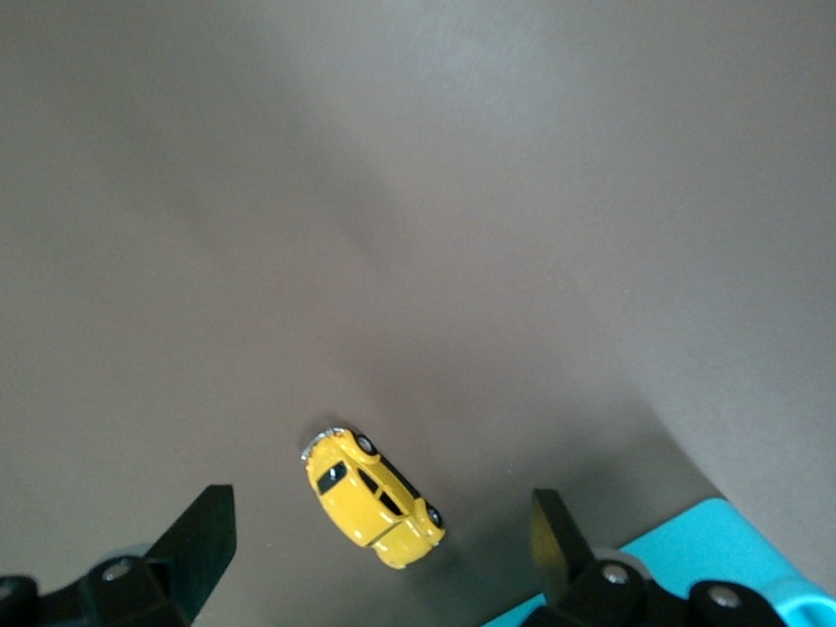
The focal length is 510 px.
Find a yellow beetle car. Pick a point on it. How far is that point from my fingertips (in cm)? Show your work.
Where the fingertips would meet: pixel (387, 499), depth ≈ 16.4 cm
Yellow beetle car: pixel (367, 497), depth ≈ 31.7 cm
Ahead = object depth - fingertip depth = 31.7 - 16.4 = 15.3 cm
Right of the fingertips ≈ -2.3 cm
Down from the fingertips ≈ 5.4 cm
Total distance = sqrt(ahead^2 + right^2 + down^2) = sqrt(15.3^2 + (-2.3)^2 + 5.4^2) = 16.4 cm
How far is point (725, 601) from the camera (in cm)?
9.3
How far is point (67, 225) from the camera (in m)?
0.35
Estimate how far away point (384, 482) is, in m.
0.33
